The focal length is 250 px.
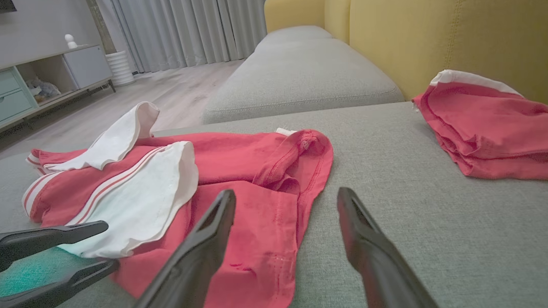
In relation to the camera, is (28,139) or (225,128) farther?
(28,139)

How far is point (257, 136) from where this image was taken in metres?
0.325

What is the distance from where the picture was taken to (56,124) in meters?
2.109

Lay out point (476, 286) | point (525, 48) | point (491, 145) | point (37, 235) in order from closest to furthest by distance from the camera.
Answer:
point (476, 286), point (37, 235), point (491, 145), point (525, 48)

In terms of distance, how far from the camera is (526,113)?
283mm

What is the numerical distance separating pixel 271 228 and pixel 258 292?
47mm

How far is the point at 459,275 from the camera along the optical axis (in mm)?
161

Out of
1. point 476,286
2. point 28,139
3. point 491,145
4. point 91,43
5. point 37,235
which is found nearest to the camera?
point 476,286

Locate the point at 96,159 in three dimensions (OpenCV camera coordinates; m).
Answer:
(-0.201, 0.007, 0.289)

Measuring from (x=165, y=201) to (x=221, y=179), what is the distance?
0.182 ft

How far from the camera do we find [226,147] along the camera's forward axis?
31.8 cm

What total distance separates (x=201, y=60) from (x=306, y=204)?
388.1cm

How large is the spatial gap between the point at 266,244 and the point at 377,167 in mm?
161

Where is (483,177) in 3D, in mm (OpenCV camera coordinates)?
(203, 22, 233)

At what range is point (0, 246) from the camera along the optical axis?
16.6 centimetres

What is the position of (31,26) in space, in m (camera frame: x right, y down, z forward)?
(-2.193, -1.155, 2.342)

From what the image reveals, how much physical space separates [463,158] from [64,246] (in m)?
0.396

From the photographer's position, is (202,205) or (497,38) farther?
(497,38)

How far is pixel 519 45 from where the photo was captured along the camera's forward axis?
0.490 metres

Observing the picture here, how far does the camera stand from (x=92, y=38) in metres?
3.035

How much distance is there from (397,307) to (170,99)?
2.437 meters

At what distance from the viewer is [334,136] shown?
344 millimetres
